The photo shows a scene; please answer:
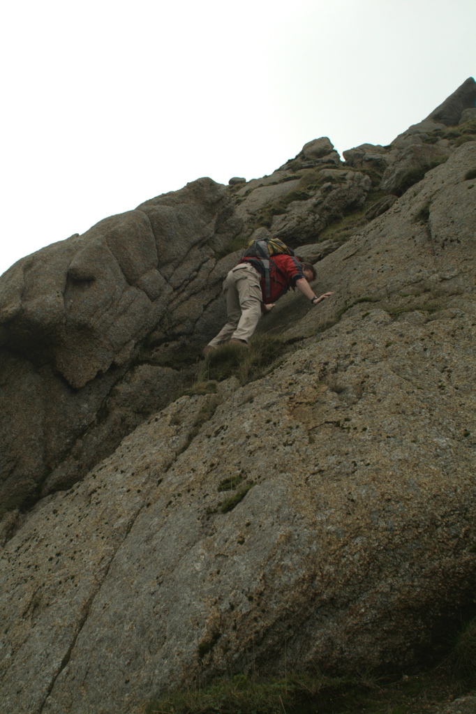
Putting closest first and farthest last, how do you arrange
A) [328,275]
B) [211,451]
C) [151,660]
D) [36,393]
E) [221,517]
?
[151,660], [221,517], [211,451], [36,393], [328,275]

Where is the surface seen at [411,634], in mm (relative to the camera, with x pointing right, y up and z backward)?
(1751, -2797, -5023)

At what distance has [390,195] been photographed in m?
16.8

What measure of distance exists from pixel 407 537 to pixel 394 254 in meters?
7.75

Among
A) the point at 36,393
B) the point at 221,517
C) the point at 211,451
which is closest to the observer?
the point at 221,517

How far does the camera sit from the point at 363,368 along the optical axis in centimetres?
798

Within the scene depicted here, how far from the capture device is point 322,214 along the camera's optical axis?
1952 centimetres

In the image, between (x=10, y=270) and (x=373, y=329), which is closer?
(x=373, y=329)

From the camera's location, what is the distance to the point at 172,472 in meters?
8.23

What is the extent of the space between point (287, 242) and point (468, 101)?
3706 cm

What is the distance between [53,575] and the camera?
7570 millimetres

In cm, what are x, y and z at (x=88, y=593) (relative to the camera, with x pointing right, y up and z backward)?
(-210, -333, -700)

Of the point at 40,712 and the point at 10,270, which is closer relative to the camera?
the point at 40,712

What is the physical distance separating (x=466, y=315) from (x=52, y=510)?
315 inches

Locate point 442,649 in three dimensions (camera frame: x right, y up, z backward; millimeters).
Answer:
(2038, -2919, -4969)

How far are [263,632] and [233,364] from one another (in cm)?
646

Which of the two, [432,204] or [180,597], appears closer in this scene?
[180,597]

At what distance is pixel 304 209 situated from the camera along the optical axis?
19.8 meters

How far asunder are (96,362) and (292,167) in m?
23.2

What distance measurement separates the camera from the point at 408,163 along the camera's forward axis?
19000mm

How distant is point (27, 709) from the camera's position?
239 inches

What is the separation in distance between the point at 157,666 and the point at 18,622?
9.76 feet

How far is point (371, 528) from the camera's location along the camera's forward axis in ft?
17.8
